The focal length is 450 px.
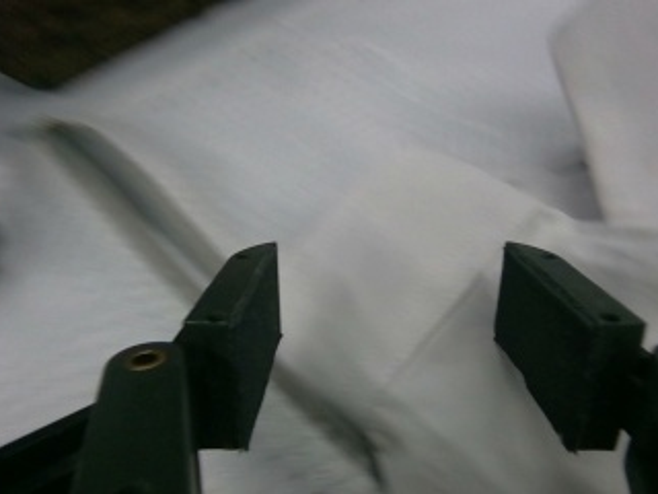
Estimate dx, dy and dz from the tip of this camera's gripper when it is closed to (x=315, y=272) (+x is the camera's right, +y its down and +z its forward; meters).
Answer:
(-0.018, 0.001, 0.026)

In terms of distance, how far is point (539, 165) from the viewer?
18.0 centimetres

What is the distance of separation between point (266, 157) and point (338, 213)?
4.0cm

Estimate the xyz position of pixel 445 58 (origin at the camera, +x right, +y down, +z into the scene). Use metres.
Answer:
(0.058, -0.094, 0.221)

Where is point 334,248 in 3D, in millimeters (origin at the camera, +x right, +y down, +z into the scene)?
(2, 0, 146)

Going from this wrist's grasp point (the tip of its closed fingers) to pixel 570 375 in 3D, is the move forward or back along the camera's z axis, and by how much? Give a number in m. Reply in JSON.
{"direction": "back", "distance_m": 0.041}

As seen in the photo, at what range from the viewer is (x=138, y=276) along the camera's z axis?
0.145m

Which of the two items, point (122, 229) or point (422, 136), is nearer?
point (122, 229)

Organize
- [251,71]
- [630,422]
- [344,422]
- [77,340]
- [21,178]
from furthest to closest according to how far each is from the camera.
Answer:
[251,71], [21,178], [77,340], [344,422], [630,422]

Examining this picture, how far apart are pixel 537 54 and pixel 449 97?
6.7 cm

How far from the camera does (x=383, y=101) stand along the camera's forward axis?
199 millimetres

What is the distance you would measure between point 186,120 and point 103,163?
0.037 m

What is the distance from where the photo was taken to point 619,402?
0.221 feet

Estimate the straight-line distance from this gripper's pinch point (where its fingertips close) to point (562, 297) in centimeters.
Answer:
4.5

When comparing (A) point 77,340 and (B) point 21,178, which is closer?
(A) point 77,340

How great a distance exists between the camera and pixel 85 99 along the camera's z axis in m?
0.195

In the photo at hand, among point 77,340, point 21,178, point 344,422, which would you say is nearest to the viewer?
point 344,422

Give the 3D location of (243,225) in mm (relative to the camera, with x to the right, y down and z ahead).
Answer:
(-30, -8, 158)

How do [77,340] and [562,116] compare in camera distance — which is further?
[562,116]

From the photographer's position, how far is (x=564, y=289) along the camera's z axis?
2.98 inches

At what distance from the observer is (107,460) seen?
50 mm

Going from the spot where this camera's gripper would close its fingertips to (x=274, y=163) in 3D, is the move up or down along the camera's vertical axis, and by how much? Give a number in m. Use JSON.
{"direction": "up", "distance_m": 0.039}

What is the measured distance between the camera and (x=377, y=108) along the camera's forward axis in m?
0.197

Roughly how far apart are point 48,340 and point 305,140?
4.44 inches

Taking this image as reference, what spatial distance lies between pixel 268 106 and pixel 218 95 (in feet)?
0.074

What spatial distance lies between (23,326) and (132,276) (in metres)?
0.032

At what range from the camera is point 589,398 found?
0.067 m
